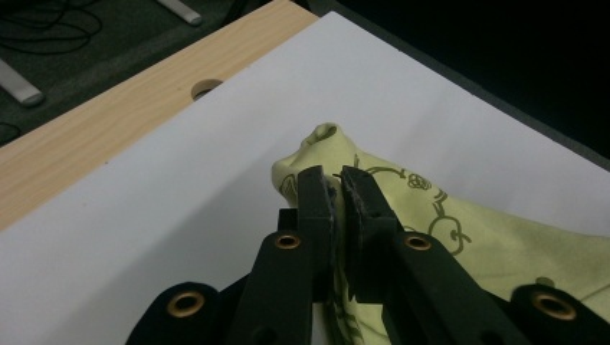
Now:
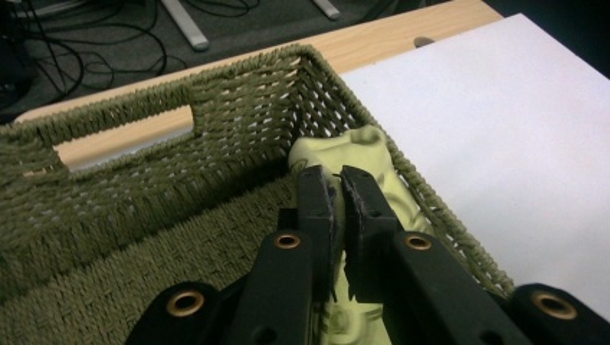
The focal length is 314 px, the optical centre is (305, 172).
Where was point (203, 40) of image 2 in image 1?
[34, 93]
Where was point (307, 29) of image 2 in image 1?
[167, 44]
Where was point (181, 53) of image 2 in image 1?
[10, 115]
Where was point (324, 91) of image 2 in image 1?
out of view
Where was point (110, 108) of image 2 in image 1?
out of view
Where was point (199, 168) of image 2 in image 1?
out of view
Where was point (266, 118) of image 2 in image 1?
out of view
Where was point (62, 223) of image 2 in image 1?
out of view
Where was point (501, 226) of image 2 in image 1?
out of view
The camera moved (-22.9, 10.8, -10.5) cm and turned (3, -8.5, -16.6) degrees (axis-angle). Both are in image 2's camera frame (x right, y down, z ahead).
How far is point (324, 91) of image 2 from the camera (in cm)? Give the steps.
Match in image 1: out of view, so can't triangulate
Depth by eye ≈ 22.6 cm
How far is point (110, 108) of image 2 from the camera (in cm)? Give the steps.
Match in image 1: out of view, so can't triangulate
Depth by eye ≈ 17.1 cm
